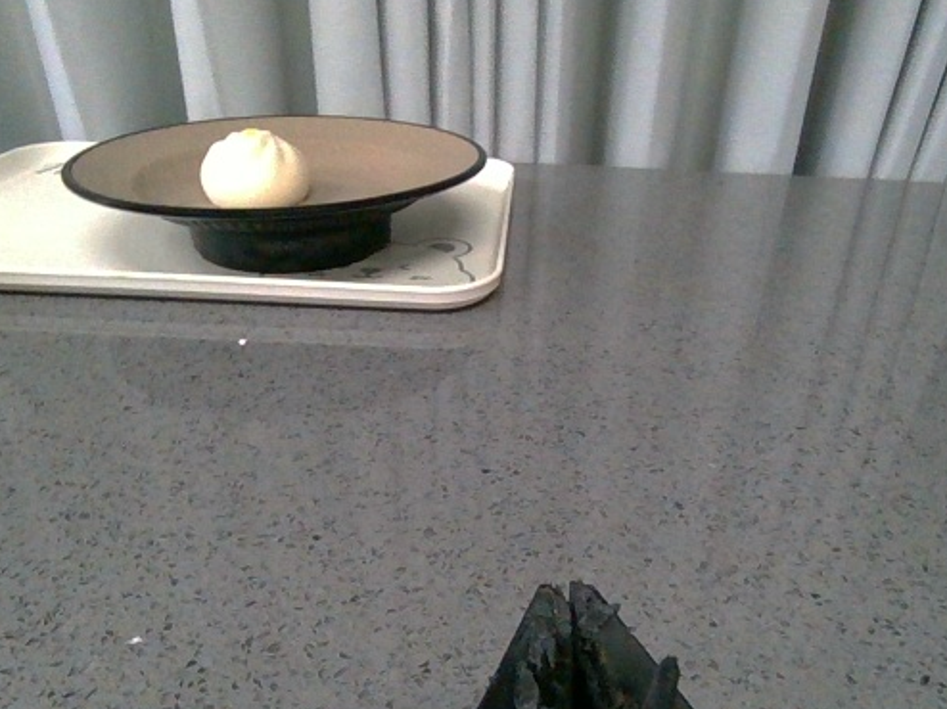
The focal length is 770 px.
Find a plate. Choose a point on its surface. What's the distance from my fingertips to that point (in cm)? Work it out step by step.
Where the fingertips would meet: at (545, 604), depth ~ 10.0 cm
Plate: at (372, 165), depth ~ 48.0 cm
Forward = object depth - fingertip depth = 48.0 - 10.0 = 38.0 cm
Right of the fingertips ~ -7.9 cm
Down from the fingertips ~ -19.1 cm
Straight-line distance = sqrt(forward**2 + right**2 + down**2) = sqrt(38.0**2 + (-7.9)**2 + (-19.1)**2) = 43.3 cm
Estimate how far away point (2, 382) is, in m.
0.309
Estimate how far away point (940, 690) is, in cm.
18.7
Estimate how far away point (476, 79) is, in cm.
61.2
